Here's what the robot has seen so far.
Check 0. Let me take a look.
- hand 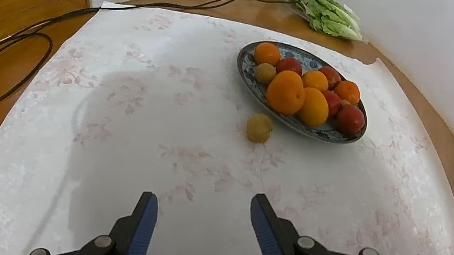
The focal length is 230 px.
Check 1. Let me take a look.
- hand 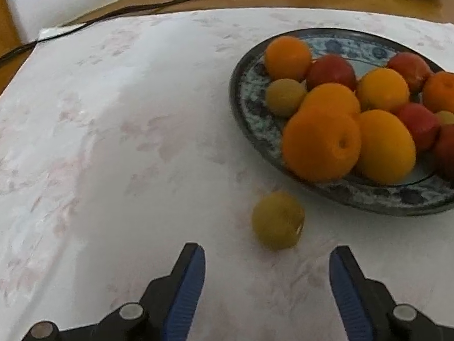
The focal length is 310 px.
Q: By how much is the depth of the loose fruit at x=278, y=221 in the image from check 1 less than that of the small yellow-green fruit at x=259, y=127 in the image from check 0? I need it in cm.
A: 5.4 centimetres
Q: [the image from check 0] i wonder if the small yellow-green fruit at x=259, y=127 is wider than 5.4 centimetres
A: No
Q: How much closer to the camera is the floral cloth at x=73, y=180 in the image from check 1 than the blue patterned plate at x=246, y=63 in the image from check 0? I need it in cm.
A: 9.2 centimetres
